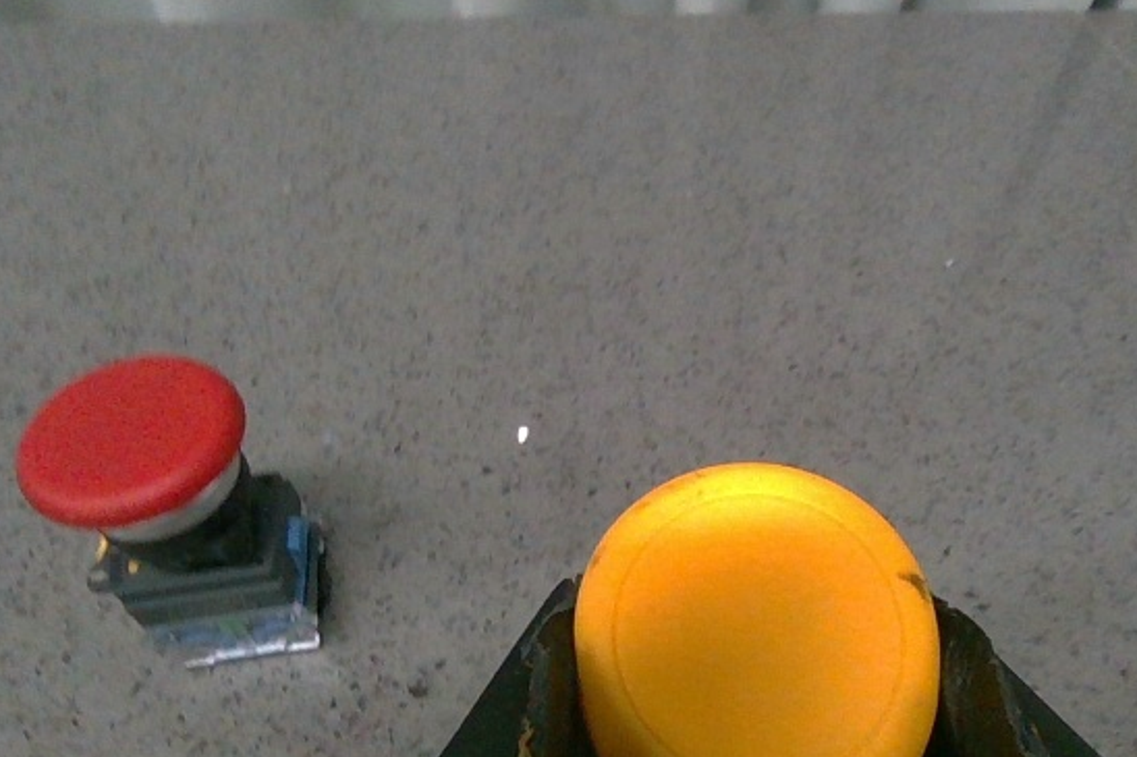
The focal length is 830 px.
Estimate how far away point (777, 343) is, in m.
0.281
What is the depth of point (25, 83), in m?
0.351
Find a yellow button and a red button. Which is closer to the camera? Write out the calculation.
Yellow button: pixel (756, 627), depth ≈ 8.1 cm
Red button: pixel (137, 434), depth ≈ 14.6 cm
Compare the depths: 8.1 < 14.6
Closer to the camera: yellow button
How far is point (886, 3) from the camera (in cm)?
45.0
